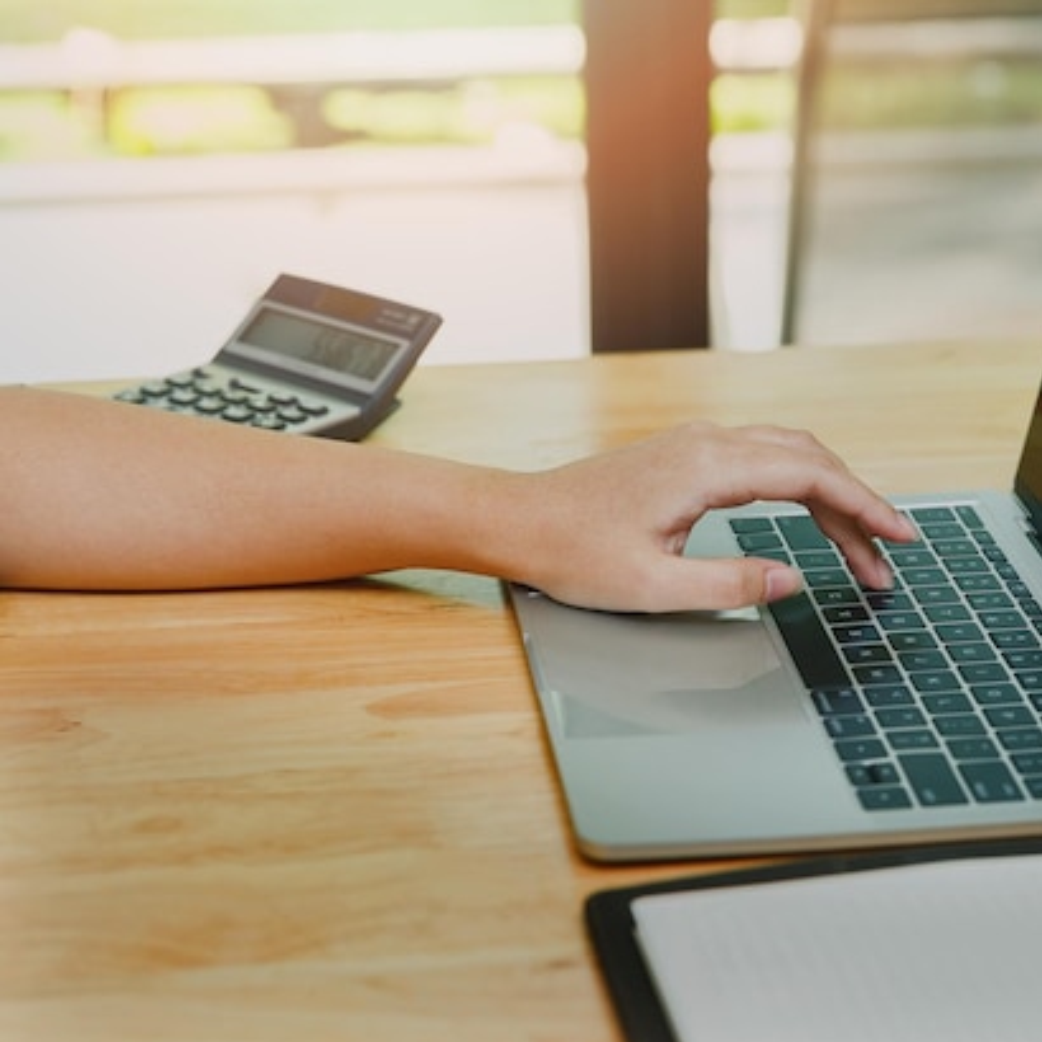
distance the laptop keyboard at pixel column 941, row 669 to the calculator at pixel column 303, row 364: 384 millimetres.
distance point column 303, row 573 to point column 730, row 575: 170 millimetres.
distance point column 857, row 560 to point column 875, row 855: 200 millimetres.
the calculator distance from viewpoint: 1362 millimetres.
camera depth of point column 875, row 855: 999 millimetres.
